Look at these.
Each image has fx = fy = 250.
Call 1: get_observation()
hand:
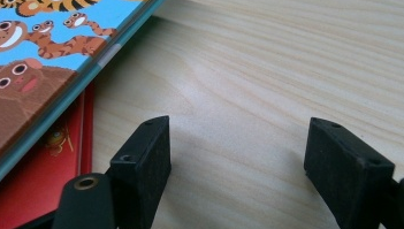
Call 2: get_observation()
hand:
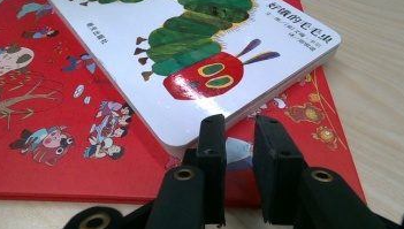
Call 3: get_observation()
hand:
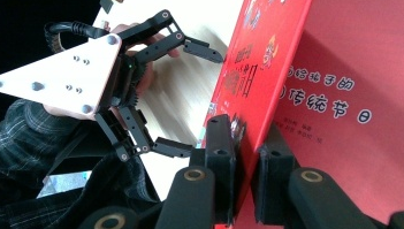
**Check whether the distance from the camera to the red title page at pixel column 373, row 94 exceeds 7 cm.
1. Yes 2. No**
1

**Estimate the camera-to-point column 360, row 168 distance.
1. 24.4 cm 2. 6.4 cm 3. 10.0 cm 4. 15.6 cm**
4

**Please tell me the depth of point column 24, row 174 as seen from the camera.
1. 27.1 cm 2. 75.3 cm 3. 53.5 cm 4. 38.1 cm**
4

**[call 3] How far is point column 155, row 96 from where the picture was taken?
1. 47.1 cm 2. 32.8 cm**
2

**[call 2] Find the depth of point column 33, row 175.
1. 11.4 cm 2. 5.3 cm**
1

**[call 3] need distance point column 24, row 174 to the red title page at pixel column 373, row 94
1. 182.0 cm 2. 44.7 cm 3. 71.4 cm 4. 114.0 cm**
2

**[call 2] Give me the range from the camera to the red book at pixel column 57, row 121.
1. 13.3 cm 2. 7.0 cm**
1

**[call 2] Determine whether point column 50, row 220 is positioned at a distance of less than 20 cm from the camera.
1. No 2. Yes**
2

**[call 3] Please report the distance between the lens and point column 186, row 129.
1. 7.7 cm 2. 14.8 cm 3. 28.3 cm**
3

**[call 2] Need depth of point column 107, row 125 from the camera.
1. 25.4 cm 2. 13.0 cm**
2

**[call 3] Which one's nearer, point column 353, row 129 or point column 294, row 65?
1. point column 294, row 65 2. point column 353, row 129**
2

